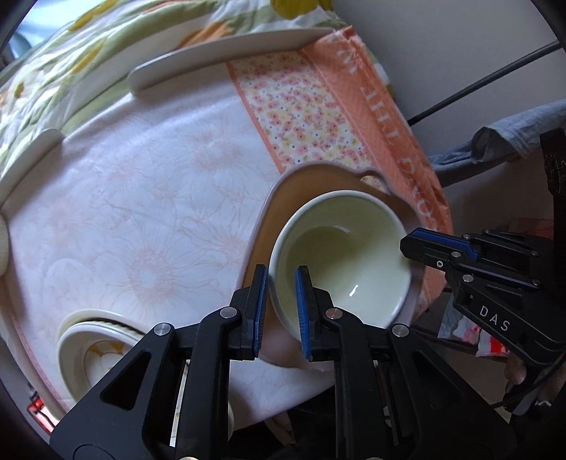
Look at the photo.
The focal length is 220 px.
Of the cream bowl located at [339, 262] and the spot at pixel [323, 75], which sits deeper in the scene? the spot at pixel [323, 75]
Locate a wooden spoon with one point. no wooden spoon visible
